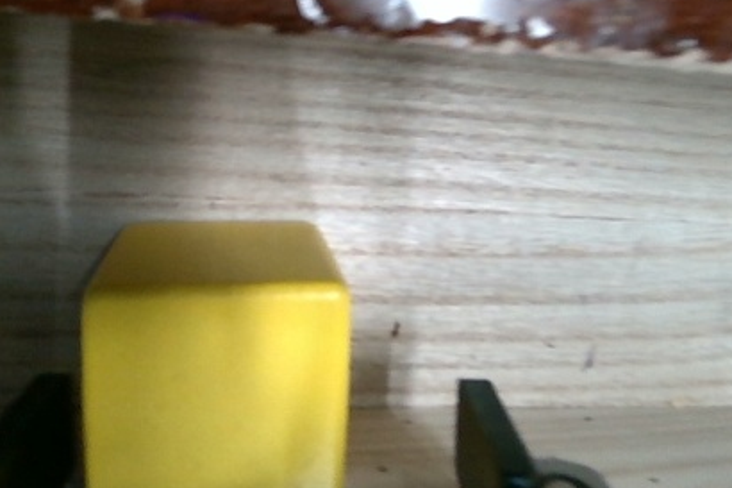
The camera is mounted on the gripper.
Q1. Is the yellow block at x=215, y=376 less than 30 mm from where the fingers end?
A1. No

